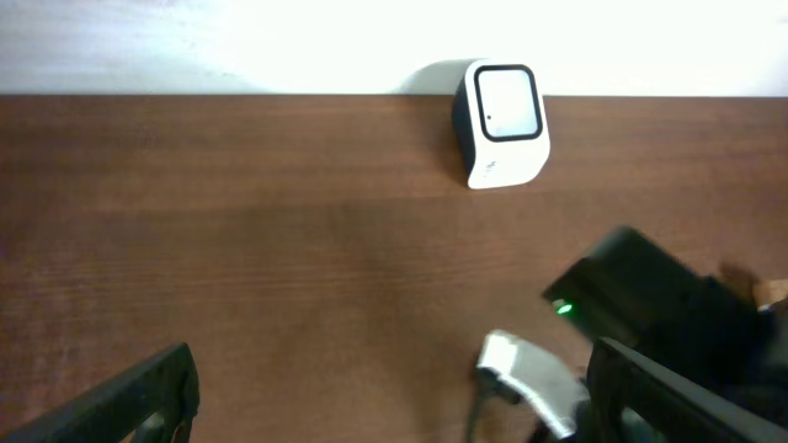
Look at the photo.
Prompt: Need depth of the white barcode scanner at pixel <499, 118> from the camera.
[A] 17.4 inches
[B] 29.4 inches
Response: A

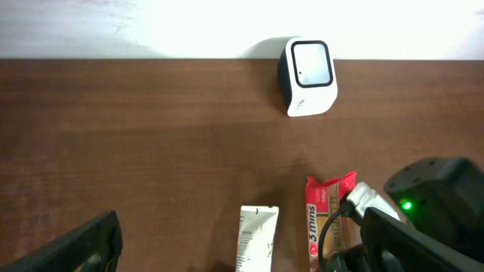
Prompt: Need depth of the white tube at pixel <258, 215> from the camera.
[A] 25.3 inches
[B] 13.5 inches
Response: B

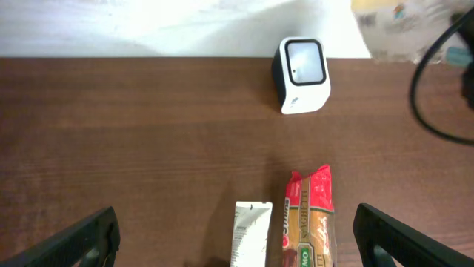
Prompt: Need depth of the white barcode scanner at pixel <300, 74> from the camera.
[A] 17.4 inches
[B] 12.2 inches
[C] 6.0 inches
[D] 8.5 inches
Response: A

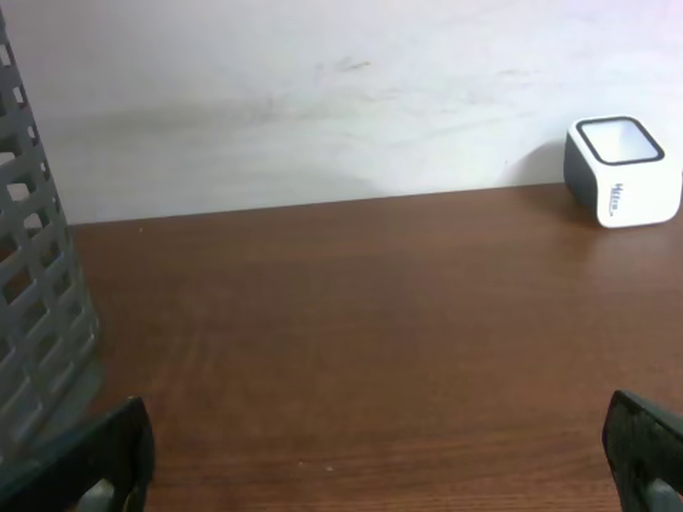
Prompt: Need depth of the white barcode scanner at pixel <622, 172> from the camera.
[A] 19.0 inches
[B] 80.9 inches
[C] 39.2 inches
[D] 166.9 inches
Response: A

